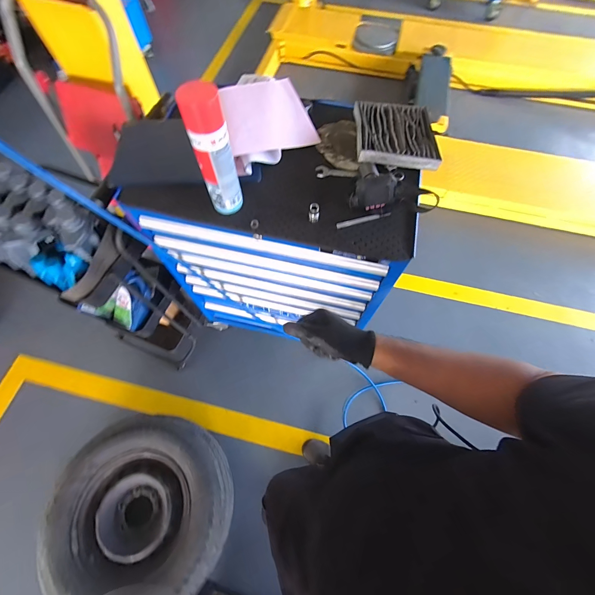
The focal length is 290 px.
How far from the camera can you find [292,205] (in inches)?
26.37

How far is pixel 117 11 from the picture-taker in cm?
92.2

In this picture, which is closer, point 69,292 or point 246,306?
point 69,292

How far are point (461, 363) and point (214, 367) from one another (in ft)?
4.400

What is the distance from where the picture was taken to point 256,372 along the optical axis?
59.28 inches

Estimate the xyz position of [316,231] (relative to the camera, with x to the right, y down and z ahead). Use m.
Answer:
(0.041, -0.144, 0.628)

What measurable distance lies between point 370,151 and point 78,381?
5.783ft

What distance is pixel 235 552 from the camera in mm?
1144

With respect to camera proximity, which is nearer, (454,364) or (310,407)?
(454,364)

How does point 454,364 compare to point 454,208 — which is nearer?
point 454,364

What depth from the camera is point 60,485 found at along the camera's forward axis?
1.122 metres

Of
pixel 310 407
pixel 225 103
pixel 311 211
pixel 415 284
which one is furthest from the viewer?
pixel 415 284

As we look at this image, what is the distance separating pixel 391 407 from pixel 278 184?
1.140 metres

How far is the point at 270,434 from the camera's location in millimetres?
1350

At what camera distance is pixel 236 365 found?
4.985 ft

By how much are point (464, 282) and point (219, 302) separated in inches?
78.37

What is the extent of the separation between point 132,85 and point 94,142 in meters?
0.300

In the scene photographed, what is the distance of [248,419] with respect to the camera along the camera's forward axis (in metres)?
1.396

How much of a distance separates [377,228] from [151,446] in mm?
1201

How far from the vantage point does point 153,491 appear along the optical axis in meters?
1.128

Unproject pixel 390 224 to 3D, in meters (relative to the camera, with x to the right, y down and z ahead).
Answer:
(0.206, -0.161, 0.638)

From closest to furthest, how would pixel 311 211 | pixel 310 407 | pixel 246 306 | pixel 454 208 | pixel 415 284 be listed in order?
pixel 311 211 → pixel 246 306 → pixel 310 407 → pixel 415 284 → pixel 454 208

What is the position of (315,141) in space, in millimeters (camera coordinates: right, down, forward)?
(47, -405, 746)
